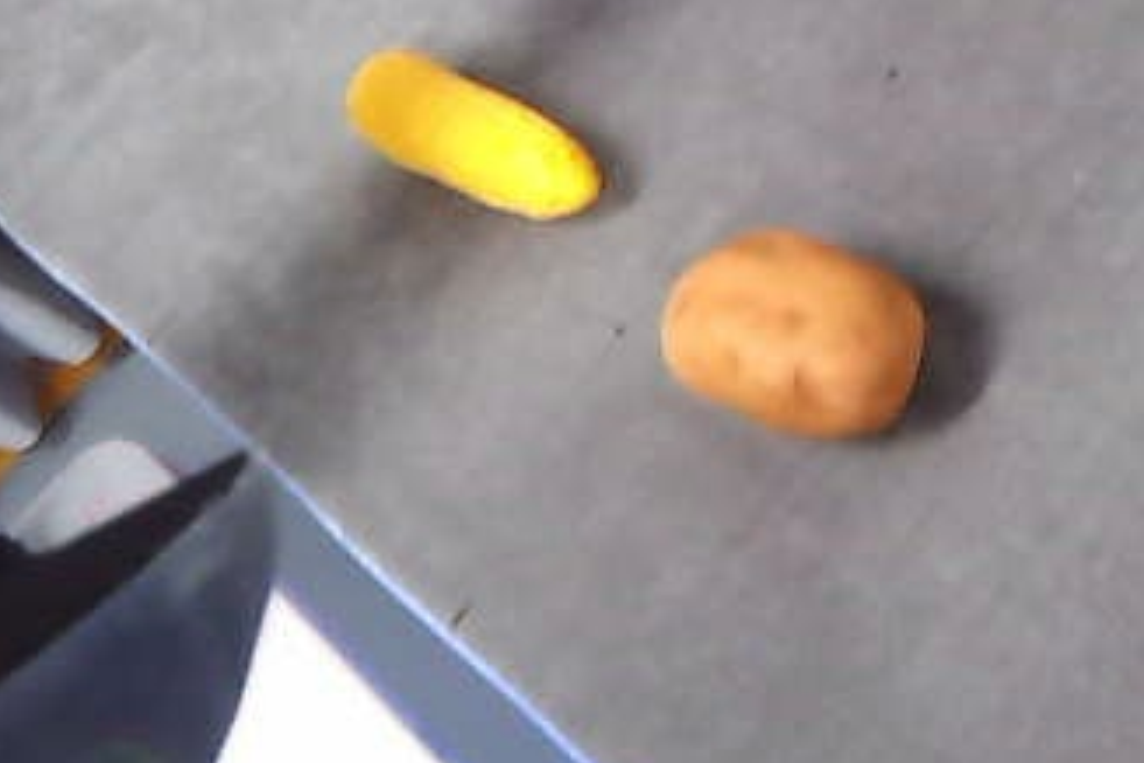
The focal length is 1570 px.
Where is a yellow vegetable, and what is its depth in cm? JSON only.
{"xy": [435, 120], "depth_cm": 61.8}
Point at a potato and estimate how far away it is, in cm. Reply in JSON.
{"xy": [792, 330], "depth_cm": 48.1}
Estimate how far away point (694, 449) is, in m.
0.53
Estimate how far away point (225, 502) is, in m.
0.11
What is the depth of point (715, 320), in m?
0.50
